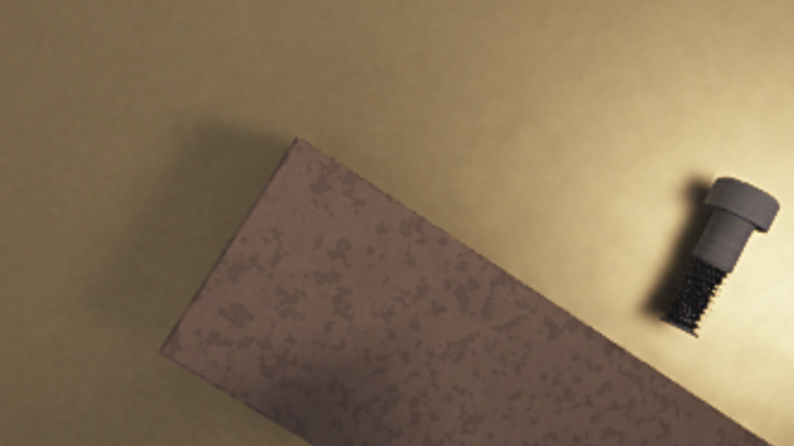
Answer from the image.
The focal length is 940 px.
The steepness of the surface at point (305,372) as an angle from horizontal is 0 deg.
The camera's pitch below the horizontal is 87 deg.
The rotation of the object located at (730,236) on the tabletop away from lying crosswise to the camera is 64 deg.
